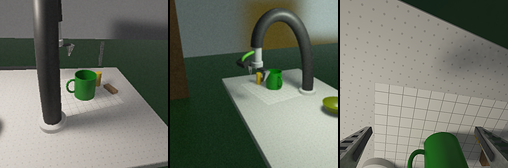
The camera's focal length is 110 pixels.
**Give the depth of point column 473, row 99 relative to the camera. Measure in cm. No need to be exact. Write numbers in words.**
twenty-three centimetres

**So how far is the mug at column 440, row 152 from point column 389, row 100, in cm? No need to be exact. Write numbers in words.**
fifteen centimetres

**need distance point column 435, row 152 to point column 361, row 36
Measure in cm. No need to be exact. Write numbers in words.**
twenty-six centimetres

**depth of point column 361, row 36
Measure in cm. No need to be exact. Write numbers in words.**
eighteen centimetres

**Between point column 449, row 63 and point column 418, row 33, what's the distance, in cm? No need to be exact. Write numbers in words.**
eight centimetres

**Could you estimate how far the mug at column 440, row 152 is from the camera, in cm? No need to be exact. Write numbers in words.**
twenty-one centimetres

